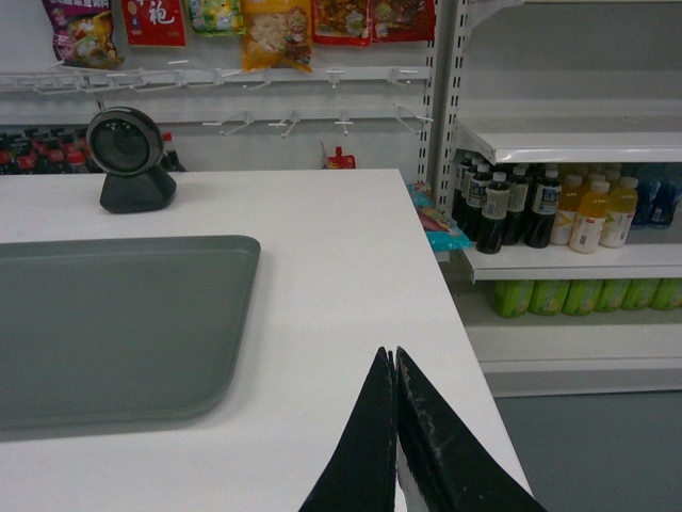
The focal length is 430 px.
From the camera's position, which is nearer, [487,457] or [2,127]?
[487,457]

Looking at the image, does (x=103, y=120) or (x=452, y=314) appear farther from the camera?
(x=103, y=120)

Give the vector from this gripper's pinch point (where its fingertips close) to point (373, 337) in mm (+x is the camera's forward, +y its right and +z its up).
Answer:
(265, 12, -42)

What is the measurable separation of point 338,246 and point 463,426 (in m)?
0.440

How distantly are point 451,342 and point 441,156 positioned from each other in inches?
39.14

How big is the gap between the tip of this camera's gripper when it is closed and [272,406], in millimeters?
222

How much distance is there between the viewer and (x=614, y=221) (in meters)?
1.103

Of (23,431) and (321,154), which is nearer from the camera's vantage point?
(23,431)

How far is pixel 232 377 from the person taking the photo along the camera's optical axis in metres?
0.308

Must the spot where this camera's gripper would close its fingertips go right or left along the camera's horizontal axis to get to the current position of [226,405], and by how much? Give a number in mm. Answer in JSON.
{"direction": "left", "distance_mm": 96}

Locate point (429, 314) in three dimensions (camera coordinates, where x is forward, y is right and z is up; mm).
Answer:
(397, 76, -49)

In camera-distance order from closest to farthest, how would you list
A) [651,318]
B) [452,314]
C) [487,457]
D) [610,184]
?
[487,457]
[452,314]
[610,184]
[651,318]

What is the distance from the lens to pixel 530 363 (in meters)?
1.130

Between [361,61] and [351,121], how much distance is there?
155 mm

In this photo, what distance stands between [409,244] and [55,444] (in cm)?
38.4

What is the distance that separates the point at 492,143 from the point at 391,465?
97.4 centimetres

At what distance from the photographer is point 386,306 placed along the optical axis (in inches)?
16.00

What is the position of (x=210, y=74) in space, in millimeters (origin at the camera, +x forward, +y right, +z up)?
(1096, -357, 486)

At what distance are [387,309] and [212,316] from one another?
16.0 cm

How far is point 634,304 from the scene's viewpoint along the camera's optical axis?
1.298m

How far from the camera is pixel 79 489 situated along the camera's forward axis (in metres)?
0.248

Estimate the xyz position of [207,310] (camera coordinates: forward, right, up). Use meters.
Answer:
(0.391, -0.130, -0.045)

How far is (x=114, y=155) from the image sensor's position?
570 millimetres

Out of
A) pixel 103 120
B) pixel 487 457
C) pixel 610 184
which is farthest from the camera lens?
pixel 610 184

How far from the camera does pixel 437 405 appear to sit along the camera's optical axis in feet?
0.262

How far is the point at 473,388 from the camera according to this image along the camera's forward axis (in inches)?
12.44

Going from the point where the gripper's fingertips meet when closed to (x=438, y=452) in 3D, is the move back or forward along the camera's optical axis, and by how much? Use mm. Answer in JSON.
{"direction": "back", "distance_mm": 33}
